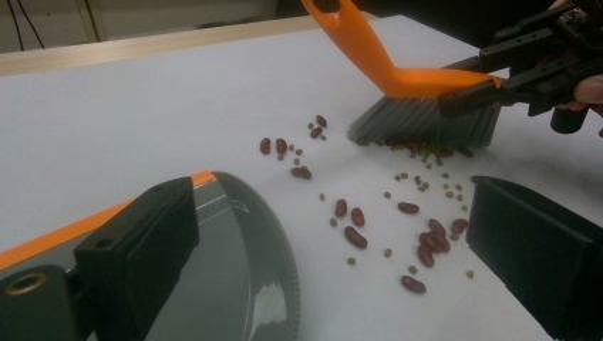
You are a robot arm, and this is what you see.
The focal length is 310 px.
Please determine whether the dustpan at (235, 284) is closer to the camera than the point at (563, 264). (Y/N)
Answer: N
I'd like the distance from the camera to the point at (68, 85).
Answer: 28.1cm, roughly.
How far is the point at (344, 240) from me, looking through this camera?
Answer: The depth is 20.4cm.
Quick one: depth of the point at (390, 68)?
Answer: The depth is 22.6cm.
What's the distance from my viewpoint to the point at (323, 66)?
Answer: The camera is 39.5cm from the point at (323, 66).
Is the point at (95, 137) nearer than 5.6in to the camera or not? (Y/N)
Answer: N
